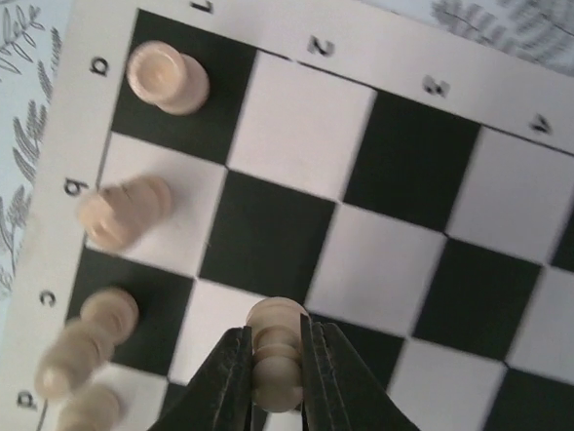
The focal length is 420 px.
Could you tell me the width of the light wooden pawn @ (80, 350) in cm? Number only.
1.2
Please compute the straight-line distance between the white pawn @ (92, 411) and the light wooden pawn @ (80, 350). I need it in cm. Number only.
4.0
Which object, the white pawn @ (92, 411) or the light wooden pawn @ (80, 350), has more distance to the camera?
white pawn
